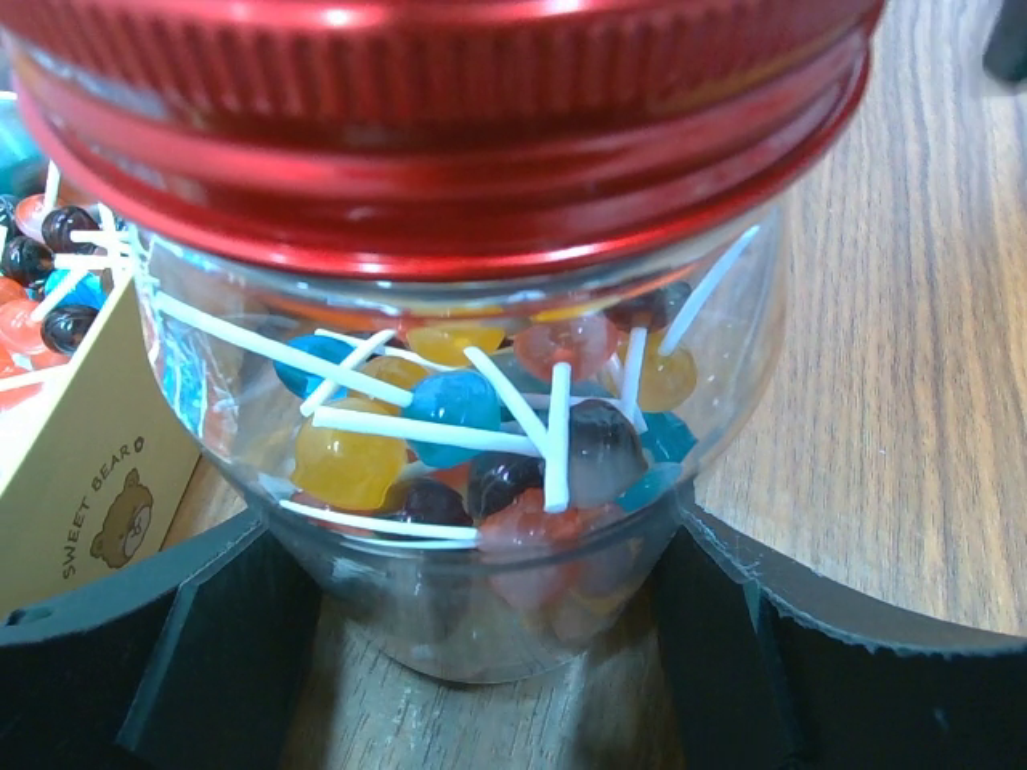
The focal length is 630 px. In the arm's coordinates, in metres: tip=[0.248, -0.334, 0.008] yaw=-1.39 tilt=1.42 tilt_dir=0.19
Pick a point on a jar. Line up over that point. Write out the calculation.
Jar: pixel (461, 300)
Where the gripper would land: (491, 504)
Error right in the picture ≈ 0.004 m
Error up in the picture ≈ -0.024 m, ignoring height (the point only appears above the landing spot because of the viewpoint)
Picture right, in the arm's axes = (cos(yaw), sin(yaw)) = (cos(-1.39), sin(-1.39)) = (0.180, -0.984)
Picture up, in the arm's axes = (-sin(yaw), cos(yaw)) = (0.984, 0.180)
Move = error right × picture right + error up × picture up = 0.004 × (0.180, -0.984) + (-0.024) × (0.984, 0.180) = (-0.023, -0.008) m
Goal = tip + move = (0.248, -0.334) + (-0.023, -0.008) = (0.225, -0.342) m
Distance to move = √((-0.023)² + (-0.008)²) = 0.024 m
Lined up to begin with (within 0.02 m)? 0.024 ≥ 0.02, so no
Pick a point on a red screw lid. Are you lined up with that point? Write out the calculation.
Red screw lid: pixel (422, 140)
Where the gripper would land: (491, 504)
Error right in the picture ≈ 0.003 m
Error up in the picture ≈ -0.022 m, ignoring height (the point only appears above the landing spot because of the viewpoint)
Picture right, in the arm's axes = (cos(yaw), sin(yaw)) = (cos(-1.39), sin(-1.39)) = (0.180, -0.984)
Picture up, in the arm's axes = (-sin(yaw), cos(yaw)) = (0.984, 0.180)
Move = error right × picture right + error up × picture up = 0.003 × (0.180, -0.984) + (-0.022) × (0.984, 0.180) = (-0.021, -0.007) m
Goal = tip + move = (0.248, -0.334) + (-0.021, -0.007) = (0.227, -0.341) m
Distance to move = √((-0.021)² + (-0.007)²) = 0.022 m
Lined up (within 0.02 m)? 0.022 ≥ 0.02, so no
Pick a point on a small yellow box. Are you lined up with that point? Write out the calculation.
Small yellow box: pixel (90, 493)
Where the gripper would land: (491, 504)
Error right in the picture ≈ -0.075 m
Error up in the picture ≈ -0.012 m
Picture right, in the arm's axes = (cos(yaw), sin(yaw)) = (cos(-1.39), sin(-1.39)) = (0.180, -0.984)
Picture up, in the arm's axes = (-sin(yaw), cos(yaw)) = (0.984, 0.180)
Move = error right × picture right + error up × picture up = -0.075 × (0.180, -0.984) + (-0.012) × (0.984, 0.180) = (-0.025, 0.072) m
Goal = tip + move = (0.248, -0.334) + (-0.025, 0.072) = (0.223, -0.262) m
Distance to move = √((-0.025)² + 0.072²) = 0.076 m
Lined up (within 0.02 m)? 0.076 ≥ 0.02, so no
